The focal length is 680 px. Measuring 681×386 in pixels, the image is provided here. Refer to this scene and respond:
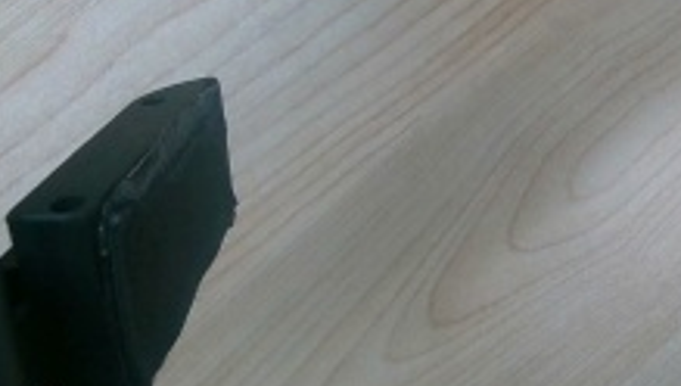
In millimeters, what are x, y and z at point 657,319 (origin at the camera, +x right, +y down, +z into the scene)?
(89, 36, 183)

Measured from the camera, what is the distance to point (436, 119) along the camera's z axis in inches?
7.57

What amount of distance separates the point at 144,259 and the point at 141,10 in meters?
0.141

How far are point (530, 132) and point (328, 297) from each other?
2.90 inches

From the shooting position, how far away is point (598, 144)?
0.186 meters

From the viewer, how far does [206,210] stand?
0.330 feet

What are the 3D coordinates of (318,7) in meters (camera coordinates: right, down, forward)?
(-0.006, -0.055, 0.198)

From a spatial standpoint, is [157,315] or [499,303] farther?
[499,303]

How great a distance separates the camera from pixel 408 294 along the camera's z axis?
0.627ft

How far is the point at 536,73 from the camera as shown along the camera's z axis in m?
0.189

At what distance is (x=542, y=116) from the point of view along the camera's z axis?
0.619ft

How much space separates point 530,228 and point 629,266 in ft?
0.098

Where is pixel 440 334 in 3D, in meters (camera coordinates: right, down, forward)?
(0.028, 0.039, 0.190)

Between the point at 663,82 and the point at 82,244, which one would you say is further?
the point at 663,82

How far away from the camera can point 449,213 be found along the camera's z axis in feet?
0.626

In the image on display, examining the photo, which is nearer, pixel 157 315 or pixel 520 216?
pixel 157 315

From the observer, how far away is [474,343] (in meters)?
0.188

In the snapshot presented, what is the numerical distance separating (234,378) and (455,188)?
8.0cm

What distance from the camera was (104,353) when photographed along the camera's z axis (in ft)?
0.260

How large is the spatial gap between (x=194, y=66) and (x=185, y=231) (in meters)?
0.117
